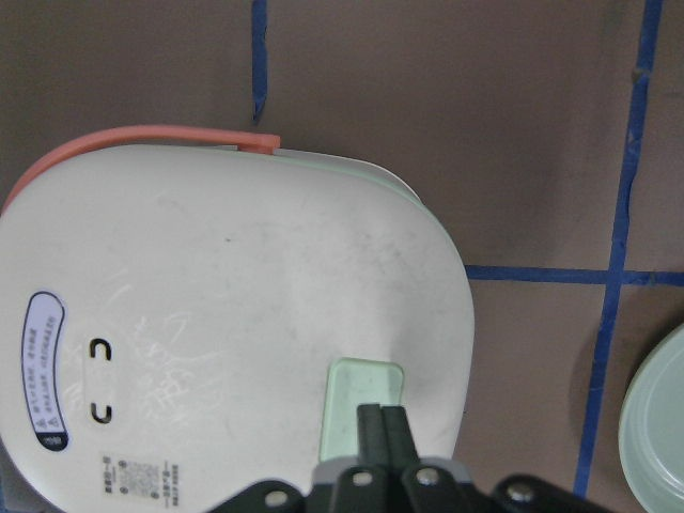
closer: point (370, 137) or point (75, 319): point (75, 319)
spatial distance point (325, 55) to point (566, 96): 156 millimeters
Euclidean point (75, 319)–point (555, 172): 286 millimeters
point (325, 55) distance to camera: 318 millimeters
